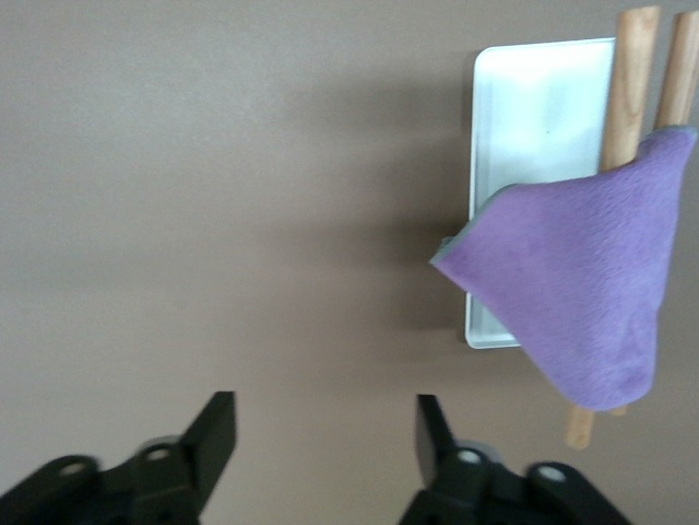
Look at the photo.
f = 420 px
(1) For a straight-on approach to the towel at (578, 295), what lateral and vertical repositioning does the gripper need first (centimeters)?
Solution: right by 13 cm; up by 4 cm
(2) What's the along-axis gap between the gripper tips and the towel at (578, 295) (centimeters)?
Solution: 6 cm
